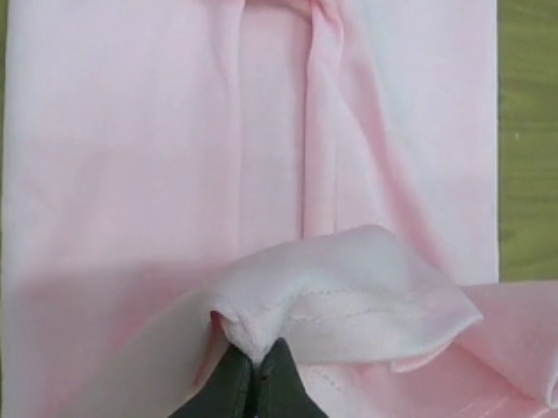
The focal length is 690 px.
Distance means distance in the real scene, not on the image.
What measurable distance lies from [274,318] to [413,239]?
0.205 metres

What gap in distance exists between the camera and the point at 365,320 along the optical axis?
16.9 centimetres

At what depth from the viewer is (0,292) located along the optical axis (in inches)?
9.74

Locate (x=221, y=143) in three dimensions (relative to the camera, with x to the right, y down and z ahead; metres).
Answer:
(-0.024, -0.027, 0.293)

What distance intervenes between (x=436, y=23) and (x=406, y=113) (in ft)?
0.168

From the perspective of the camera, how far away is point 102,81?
0.272m

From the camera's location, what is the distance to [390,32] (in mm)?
339

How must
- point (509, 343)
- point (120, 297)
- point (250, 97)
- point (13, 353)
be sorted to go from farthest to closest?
point (250, 97), point (120, 297), point (13, 353), point (509, 343)

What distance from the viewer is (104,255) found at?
265 millimetres

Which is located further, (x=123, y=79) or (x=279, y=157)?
(x=279, y=157)

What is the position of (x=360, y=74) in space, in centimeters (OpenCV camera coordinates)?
(3.8, -6.2, 32.8)

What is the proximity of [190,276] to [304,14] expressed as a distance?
0.129 metres

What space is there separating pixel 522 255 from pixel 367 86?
12.8 centimetres

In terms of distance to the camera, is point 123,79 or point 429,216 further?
point 429,216

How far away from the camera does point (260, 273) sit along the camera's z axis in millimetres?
150

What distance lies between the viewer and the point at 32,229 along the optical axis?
0.254 meters

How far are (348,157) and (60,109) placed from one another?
0.423 ft

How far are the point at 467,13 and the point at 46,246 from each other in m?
0.242

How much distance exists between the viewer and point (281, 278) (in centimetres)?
14.9

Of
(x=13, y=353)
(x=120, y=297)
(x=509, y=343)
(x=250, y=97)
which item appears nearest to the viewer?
(x=509, y=343)

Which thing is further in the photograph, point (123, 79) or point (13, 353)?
point (123, 79)

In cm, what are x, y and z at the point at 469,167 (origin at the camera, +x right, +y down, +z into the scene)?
(9.8, -2.1, 35.6)

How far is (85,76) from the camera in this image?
10.57 inches
